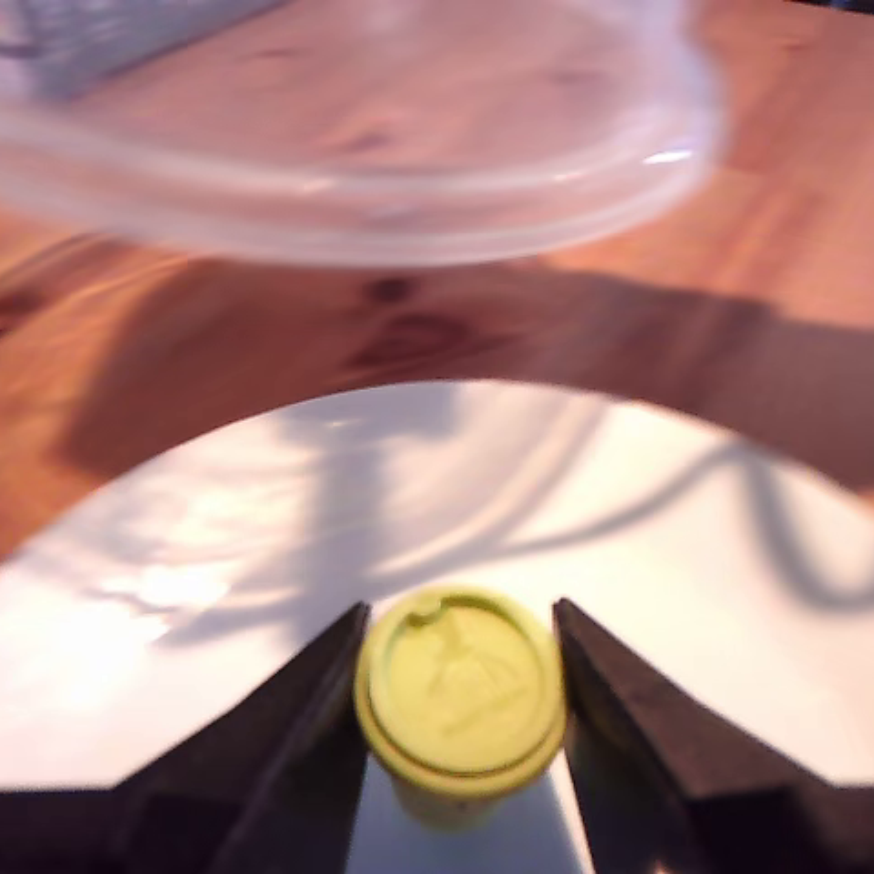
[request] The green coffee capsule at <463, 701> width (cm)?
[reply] 2.8 cm
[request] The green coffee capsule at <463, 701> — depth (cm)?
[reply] 10.8 cm
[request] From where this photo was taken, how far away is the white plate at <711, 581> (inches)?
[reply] 6.7 in
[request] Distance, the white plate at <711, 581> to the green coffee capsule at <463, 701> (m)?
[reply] 0.081 m
